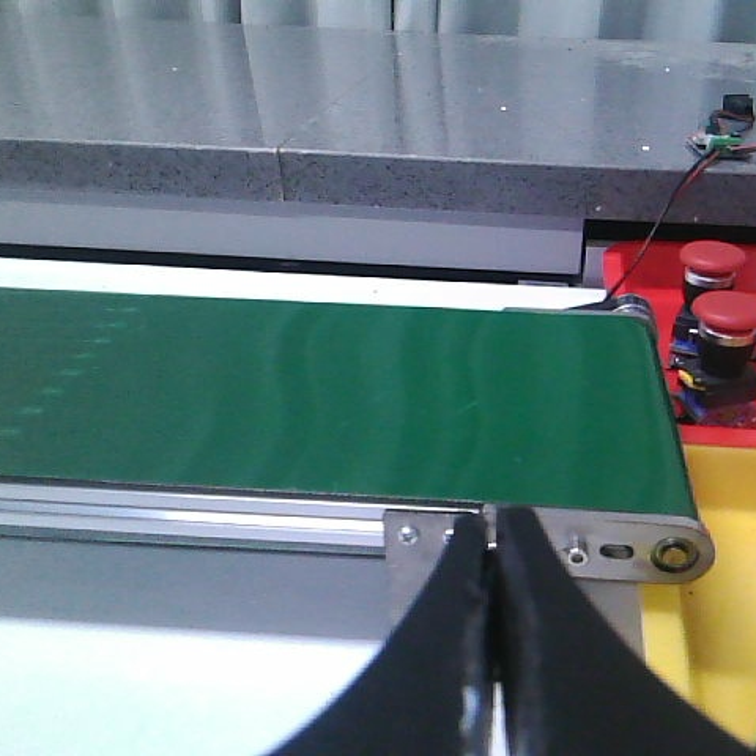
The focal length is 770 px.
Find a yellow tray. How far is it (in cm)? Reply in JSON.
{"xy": [704, 626], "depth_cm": 31.2}
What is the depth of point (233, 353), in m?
0.356
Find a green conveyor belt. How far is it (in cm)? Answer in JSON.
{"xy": [509, 408], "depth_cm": 32.1}
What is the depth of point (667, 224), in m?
0.553
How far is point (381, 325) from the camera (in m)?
0.382
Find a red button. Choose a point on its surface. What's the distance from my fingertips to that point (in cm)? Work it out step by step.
Where the fingertips would meet: pixel (507, 572), depth ~ 11.7 cm
Red button: pixel (711, 259), depth ~ 43.8 cm
Ahead = object depth - fingertip depth = 43.8 - 11.7 = 32.1 cm
Right of the fingertips ~ 12.3 cm
Down from the fingertips ~ -8.9 cm
Total distance = sqrt(ahead**2 + right**2 + down**2) = sqrt(32.1**2 + 12.3**2 + (-8.9)**2) = 35.5 cm
